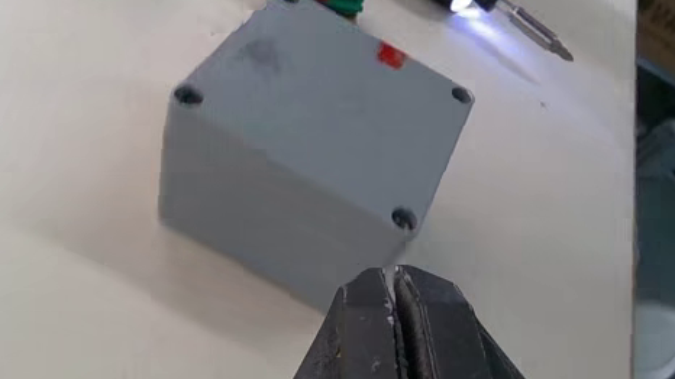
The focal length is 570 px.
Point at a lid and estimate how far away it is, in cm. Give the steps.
Location: (322, 61)
Edge pixels: (224, 42), (441, 173)
Size in the image = sqrt((441 - 224)**2 + (173 - 42)**2) = 253 px
Real size ~ 7.5 cm
Distance = focal length * real size / size in the image = 570 * 7.5 / 253 = 16.9 cm
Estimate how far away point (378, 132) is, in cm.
16.9
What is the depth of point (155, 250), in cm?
18.6
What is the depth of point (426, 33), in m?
0.303
